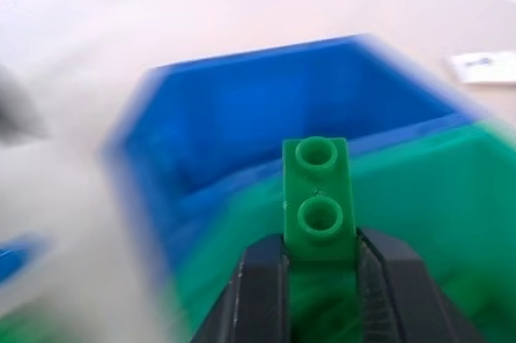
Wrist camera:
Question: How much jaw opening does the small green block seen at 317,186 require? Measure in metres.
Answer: about 0.015m

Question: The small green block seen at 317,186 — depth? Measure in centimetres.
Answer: about 10.3cm

